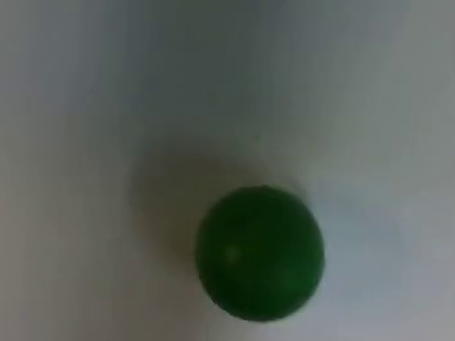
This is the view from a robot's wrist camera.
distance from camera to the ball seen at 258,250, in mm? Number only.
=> 245
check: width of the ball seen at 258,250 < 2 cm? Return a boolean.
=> false
